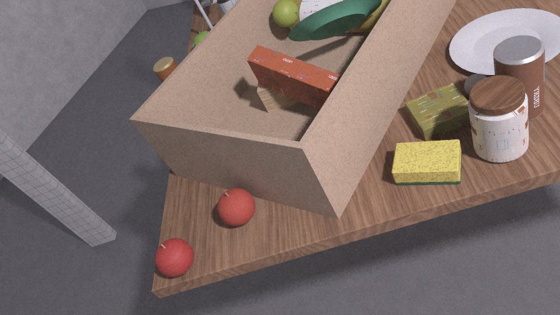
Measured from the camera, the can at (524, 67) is 63 cm away.
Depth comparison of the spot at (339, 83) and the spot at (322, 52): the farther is the spot at (322, 52).
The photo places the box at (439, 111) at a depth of 75 cm.
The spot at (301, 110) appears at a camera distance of 94 cm.
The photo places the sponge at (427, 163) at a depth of 68 cm.
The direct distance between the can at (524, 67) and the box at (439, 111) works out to 15 cm.
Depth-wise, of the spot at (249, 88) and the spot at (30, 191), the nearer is the spot at (249, 88).
